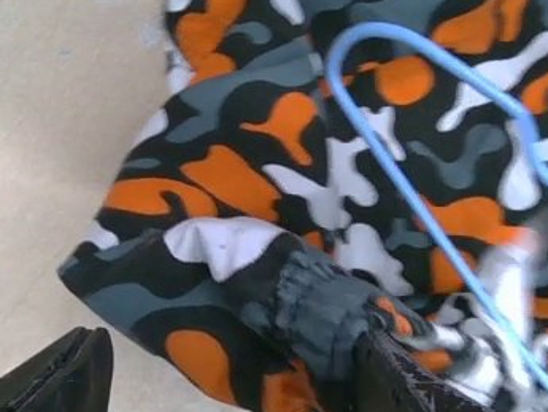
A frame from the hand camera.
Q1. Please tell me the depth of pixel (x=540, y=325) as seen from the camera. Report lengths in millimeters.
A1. About 342 millimeters

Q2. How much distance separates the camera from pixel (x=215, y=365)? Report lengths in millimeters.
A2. About 200 millimeters

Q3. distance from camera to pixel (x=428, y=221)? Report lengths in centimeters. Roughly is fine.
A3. About 31 centimeters

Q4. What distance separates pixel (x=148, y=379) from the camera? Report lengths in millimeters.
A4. About 317 millimeters

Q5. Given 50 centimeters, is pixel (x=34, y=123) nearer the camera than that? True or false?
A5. True

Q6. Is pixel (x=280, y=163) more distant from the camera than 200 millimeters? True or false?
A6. True

